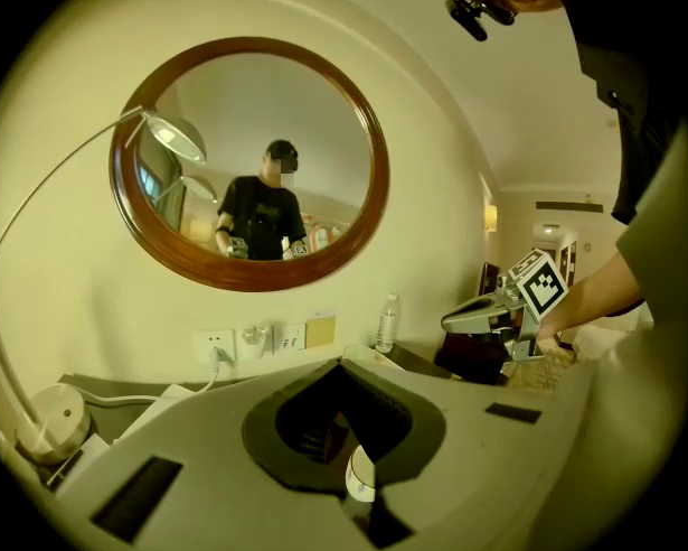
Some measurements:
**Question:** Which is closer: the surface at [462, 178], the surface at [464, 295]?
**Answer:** The surface at [462, 178].

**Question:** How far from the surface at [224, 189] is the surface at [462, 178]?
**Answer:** 157.3 centimetres.

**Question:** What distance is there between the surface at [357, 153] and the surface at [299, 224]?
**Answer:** 32.3 centimetres.

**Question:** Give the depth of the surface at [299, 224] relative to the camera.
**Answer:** 40.9 centimetres.

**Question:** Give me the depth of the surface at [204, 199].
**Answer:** 27.7 centimetres.

